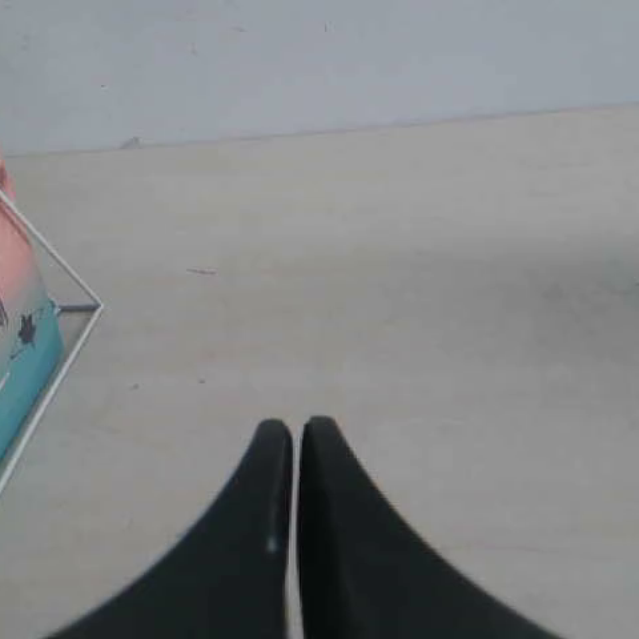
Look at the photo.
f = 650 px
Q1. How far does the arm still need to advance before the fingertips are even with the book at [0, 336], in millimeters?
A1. About 221 millimeters along the axis.

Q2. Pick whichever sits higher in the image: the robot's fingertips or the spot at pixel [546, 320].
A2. In the image, the spot at pixel [546, 320] appears higher than the robot's fingertips.

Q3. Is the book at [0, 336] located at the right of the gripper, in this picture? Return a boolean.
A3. False

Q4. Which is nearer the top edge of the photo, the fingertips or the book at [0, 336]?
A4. The book at [0, 336] is closer to the top edge than the fingertips.

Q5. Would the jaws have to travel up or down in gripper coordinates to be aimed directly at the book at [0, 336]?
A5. It's down in the gripper's frame.

